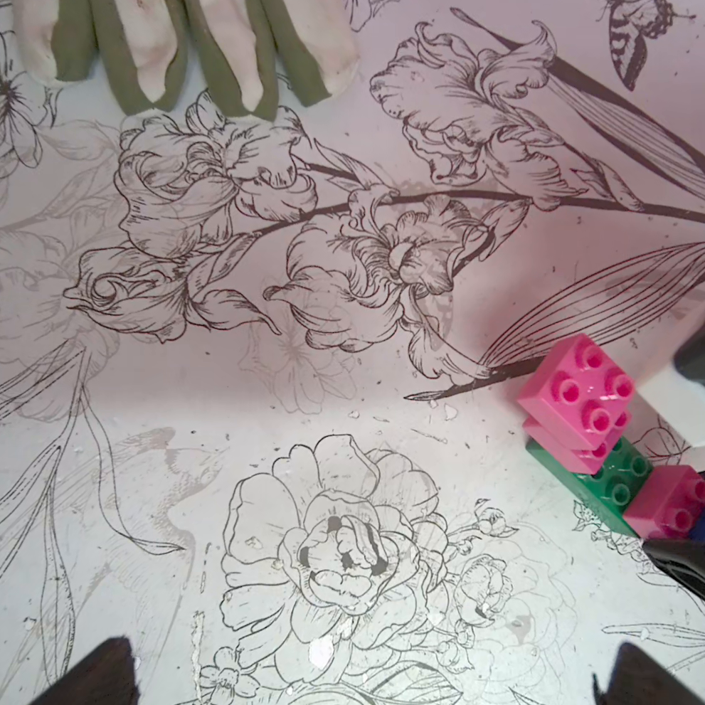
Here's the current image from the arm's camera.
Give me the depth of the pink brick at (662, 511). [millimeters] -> The camera is 206 millimeters from the pink brick at (662, 511).
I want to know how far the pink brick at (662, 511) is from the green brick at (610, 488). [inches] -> Somewhere around 0.9 inches.
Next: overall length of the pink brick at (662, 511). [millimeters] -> I'd put the pink brick at (662, 511) at 35 millimeters.
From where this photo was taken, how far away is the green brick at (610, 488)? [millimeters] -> The green brick at (610, 488) sits about 222 millimeters away.
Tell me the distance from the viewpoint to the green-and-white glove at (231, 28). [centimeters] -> Around 21.5 centimeters.
